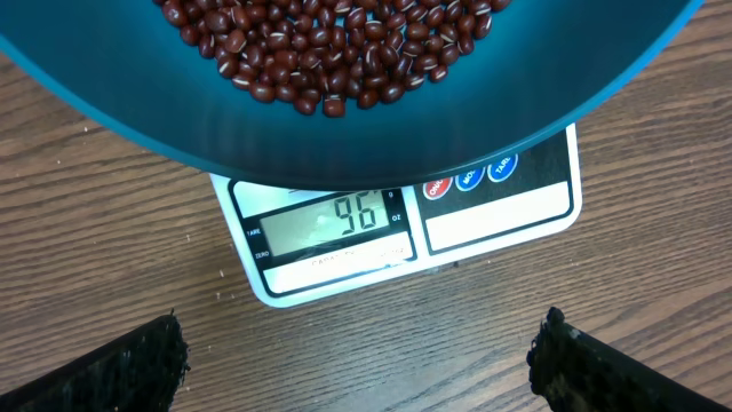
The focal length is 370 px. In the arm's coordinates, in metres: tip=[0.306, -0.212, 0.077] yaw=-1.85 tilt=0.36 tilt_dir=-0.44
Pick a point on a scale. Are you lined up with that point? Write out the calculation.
Scale: at (326, 242)
Spot straight below the gripper: (356, 268)
Offset right in the picture ≈ -0.013 m
Offset up in the picture ≈ 0.012 m
Picture right, in the arm's axes = (cos(yaw), sin(yaw)) = (cos(-1.85), sin(-1.85)) = (-0.276, -0.961)
Picture up, in the arm's axes = (-sin(yaw), cos(yaw)) = (0.961, -0.276)
Move = offset right · picture right + offset up · picture up = -0.013 · (-0.276, -0.961) + 0.012 · (0.961, -0.276) = (0.015, 0.009) m
New position = tip + move = (0.306, -0.212) + (0.015, 0.009) = (0.321, -0.203) m
Length of the move = √(0.015² + 0.009²) = 0.017 m
Lined up (within 0.02 m)? 0.017 < 0.02, so yes
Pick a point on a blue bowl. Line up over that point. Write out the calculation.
Blue bowl: at (563, 50)
Spot straight below the gripper: (356, 268)
Offset right in the picture ≈ 0.050 m
Offset up in the picture ≈ 0.075 m
Picture right, in the arm's axes = (cos(yaw), sin(yaw)) = (cos(-1.85), sin(-1.85)) = (-0.276, -0.961)
Picture up, in the arm's axes = (-sin(yaw), cos(yaw)) = (0.961, -0.276)
Move = offset right · picture right + offset up · picture up = 0.050 · (-0.276, -0.961) + 0.075 · (0.961, -0.276) = (0.058, -0.069) m
New position = tip + move = (0.306, -0.212) + (0.058, -0.069) = (0.364, -0.281) m
Length of the move = √(0.058² + (-0.069)²) = 0.090 m
Lined up before the move (within 0.02 m)? 0.090 ≥ 0.02, so no
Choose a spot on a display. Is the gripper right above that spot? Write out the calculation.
Display: at (349, 215)
Spot straight below the gripper: (356, 268)
Offset right in the picture ≈ -0.003 m
Offset up in the picture ≈ 0.024 m
Picture right, in the arm's axes = (cos(yaw), sin(yaw)) = (cos(-1.85), sin(-1.85)) = (-0.276, -0.961)
Picture up, in the arm's axes = (-sin(yaw), cos(yaw)) = (0.961, -0.276)
Move = offset right · picture right + offset up · picture up = -0.003 · (-0.276, -0.961) + 0.024 · (0.961, -0.276) = (0.024, -0.004) m
New position = tip + move = (0.306, -0.212) + (0.024, -0.004) = (0.330, -0.216) m
Length of the move = √(0.024² + (-0.004)²) = 0.024 m
Lined up (within 0.02 m)? 0.024 ≥ 0.02, so no
